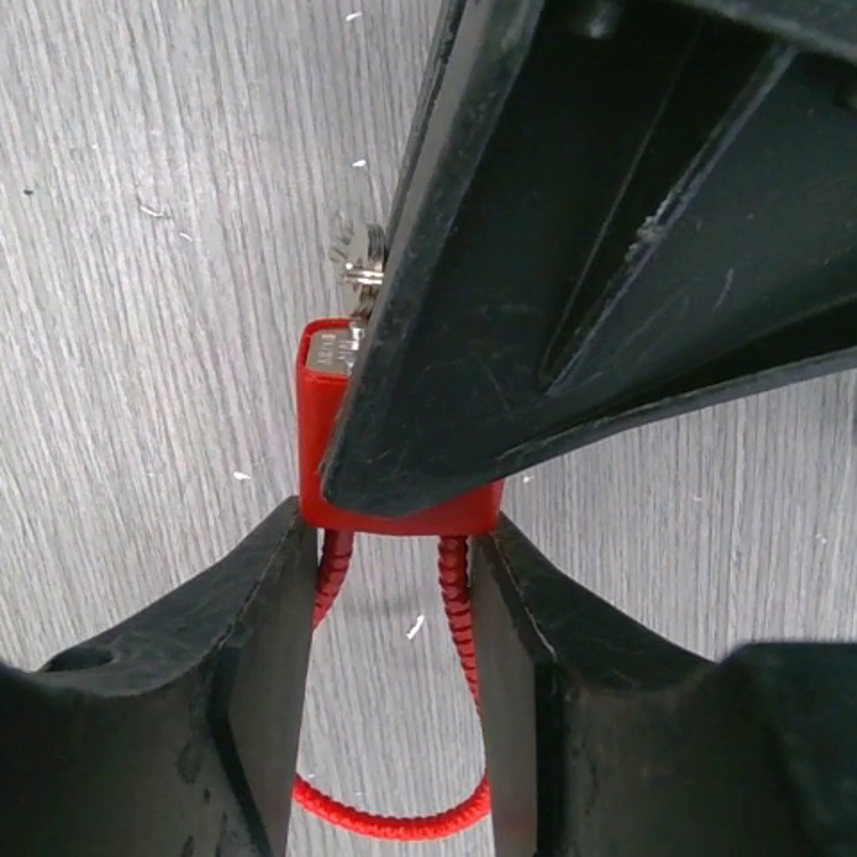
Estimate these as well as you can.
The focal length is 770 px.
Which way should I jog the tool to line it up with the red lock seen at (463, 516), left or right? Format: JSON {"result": "right"}
